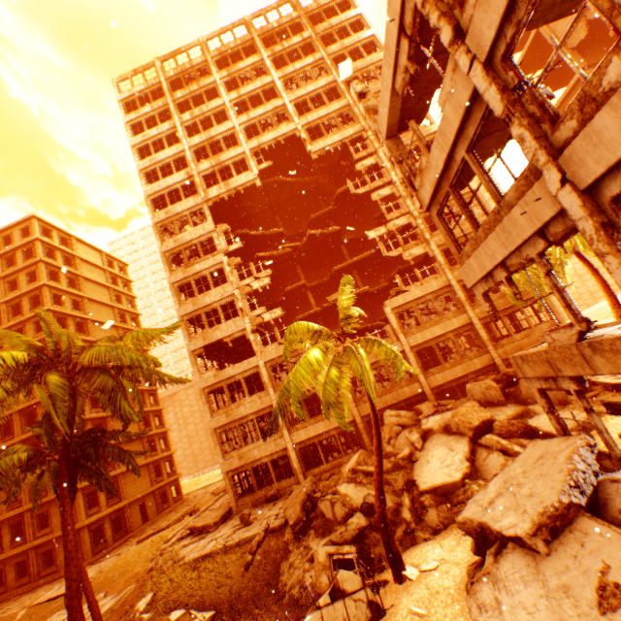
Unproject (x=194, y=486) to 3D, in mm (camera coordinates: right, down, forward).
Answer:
(-18614, 28271, 49844)

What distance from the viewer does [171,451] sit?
4188 centimetres

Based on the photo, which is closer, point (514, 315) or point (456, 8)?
point (456, 8)

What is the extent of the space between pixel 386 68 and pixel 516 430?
1448 centimetres

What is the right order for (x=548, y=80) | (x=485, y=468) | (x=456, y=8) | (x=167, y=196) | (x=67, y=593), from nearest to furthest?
(x=456, y=8), (x=67, y=593), (x=485, y=468), (x=167, y=196), (x=548, y=80)

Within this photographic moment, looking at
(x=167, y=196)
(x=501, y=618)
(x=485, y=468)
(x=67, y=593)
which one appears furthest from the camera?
(x=167, y=196)

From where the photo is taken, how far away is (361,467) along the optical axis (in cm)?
1497

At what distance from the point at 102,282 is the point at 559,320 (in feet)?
165

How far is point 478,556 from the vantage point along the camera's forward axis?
830 centimetres

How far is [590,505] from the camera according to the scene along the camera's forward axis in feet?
19.7

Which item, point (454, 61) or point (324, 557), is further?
point (324, 557)

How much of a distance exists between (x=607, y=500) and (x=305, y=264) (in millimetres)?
28684

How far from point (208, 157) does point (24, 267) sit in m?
24.2

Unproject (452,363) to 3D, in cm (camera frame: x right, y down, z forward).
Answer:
(966, 359, 2109)

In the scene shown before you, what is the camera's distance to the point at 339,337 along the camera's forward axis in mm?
11836

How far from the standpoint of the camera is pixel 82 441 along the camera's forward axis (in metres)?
12.2

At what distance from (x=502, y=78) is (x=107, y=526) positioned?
41.0 m

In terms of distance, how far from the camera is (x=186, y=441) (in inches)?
2648

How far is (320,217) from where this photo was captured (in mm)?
31344

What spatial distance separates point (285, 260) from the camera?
30.3 m

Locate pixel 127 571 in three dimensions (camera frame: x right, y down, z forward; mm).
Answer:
(-11588, 16567, 19672)

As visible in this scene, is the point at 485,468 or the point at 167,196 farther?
the point at 167,196

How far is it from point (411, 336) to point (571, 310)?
51.3 ft
